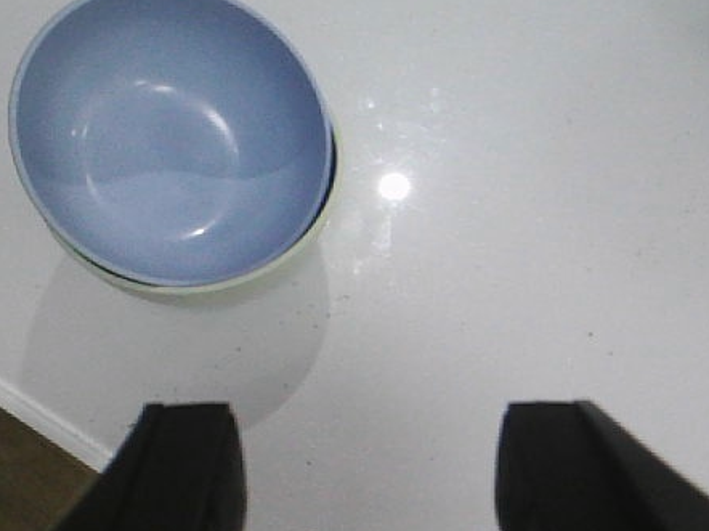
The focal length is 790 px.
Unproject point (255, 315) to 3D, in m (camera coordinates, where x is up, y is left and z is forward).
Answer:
(-0.024, 0.047, 0.379)

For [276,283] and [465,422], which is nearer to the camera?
[465,422]

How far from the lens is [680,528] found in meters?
0.084

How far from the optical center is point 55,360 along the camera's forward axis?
36.5 centimetres

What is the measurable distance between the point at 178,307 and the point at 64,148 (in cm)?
9.0

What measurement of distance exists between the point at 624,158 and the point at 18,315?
1.050ft

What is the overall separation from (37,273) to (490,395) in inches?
8.81

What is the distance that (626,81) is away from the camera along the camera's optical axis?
1.489ft

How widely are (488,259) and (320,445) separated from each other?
4.94 inches

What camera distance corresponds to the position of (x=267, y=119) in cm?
38.4

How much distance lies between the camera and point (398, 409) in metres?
0.362

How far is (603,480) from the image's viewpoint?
0.324 feet

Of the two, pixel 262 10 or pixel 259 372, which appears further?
pixel 262 10

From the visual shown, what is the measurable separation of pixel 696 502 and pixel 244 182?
32.1 centimetres

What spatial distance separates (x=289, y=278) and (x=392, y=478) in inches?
4.23

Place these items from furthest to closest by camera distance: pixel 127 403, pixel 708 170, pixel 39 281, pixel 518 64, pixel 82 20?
pixel 518 64, pixel 708 170, pixel 39 281, pixel 127 403, pixel 82 20

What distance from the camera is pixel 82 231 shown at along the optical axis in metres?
0.336

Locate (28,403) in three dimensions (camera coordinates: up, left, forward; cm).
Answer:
(-6.2, 14.6, 35.7)

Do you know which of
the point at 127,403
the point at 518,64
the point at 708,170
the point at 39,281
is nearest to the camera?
the point at 127,403

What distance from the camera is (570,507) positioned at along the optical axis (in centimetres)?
9.5

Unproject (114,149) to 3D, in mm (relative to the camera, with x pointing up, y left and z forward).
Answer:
(53, 110, 363)

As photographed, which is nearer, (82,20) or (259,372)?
(82,20)

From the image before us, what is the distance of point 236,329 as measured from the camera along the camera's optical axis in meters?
0.375
